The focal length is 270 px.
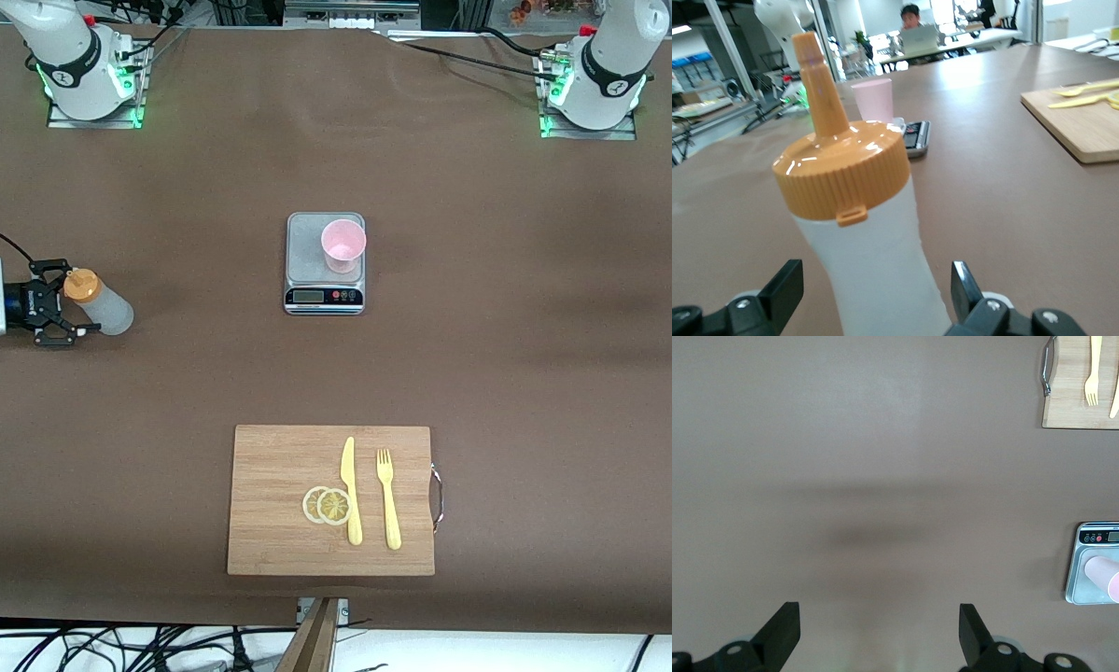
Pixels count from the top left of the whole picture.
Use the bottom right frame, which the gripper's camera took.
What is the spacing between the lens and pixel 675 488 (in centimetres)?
51.4

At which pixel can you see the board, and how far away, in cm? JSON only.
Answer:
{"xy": [1069, 385], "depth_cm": 51.8}

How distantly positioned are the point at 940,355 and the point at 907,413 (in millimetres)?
118

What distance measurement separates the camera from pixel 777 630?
0.405 ft

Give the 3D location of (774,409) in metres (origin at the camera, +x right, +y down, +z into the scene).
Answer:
(-0.225, -0.178, 0.494)

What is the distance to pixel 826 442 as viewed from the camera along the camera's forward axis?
51.6cm

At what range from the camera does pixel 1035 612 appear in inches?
25.99

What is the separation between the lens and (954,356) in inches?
19.53

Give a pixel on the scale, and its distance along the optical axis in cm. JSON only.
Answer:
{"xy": [1084, 582], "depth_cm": 61.6}

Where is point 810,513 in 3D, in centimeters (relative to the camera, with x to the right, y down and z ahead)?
(-17.8, 1.3, 54.9)

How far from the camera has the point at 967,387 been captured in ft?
1.68

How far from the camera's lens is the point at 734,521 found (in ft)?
1.77

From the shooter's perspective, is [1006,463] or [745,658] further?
[1006,463]

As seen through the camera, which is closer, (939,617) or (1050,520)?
(1050,520)

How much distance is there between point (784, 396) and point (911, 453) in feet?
0.84

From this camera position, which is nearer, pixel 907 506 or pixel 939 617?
pixel 907 506

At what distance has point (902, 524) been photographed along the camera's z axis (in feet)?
1.88

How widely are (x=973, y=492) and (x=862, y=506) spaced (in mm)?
233

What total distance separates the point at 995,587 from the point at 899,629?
0.812 ft
